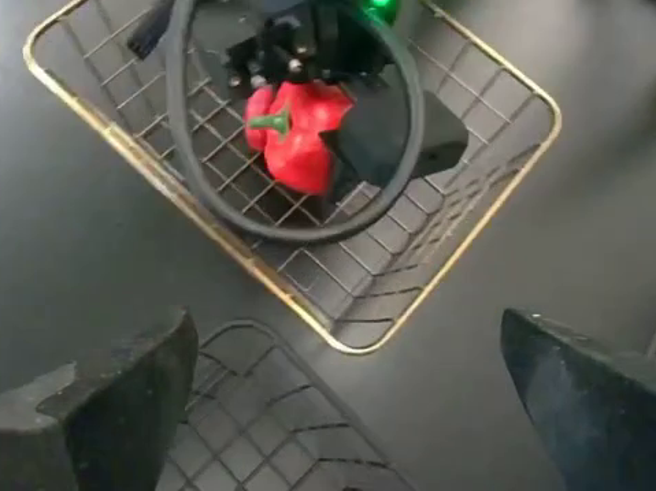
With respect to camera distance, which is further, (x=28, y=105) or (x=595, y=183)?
(x=595, y=183)

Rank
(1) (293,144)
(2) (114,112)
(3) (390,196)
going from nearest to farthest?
1. (3) (390,196)
2. (1) (293,144)
3. (2) (114,112)

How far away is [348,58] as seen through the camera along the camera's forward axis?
0.241m

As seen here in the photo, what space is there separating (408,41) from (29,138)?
365 mm

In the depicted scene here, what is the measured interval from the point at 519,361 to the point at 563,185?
0.390 m

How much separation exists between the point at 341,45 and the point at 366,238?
0.186 meters

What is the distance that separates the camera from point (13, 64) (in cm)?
38.5

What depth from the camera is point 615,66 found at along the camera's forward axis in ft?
1.573

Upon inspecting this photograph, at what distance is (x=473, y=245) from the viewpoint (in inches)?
15.87

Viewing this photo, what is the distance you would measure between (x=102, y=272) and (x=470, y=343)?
12.23 inches

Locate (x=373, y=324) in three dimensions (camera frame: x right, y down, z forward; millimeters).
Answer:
(37, 66, 372)

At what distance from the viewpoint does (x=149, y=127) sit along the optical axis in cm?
38.4

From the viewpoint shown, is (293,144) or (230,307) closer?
(293,144)

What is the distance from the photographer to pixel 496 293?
39.5 cm

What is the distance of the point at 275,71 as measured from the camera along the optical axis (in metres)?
0.227

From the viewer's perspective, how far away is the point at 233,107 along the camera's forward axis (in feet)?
1.322

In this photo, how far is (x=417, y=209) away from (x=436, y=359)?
0.430 feet

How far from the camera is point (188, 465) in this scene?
1.061ft

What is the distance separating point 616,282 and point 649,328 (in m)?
0.049

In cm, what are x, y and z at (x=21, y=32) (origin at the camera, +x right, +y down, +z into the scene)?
(-28.1, -19.6, 39.4)

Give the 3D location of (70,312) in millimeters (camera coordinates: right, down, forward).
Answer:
(-202, 53, 339)

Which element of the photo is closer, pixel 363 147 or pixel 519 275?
pixel 363 147

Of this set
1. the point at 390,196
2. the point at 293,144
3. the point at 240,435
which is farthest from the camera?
the point at 240,435
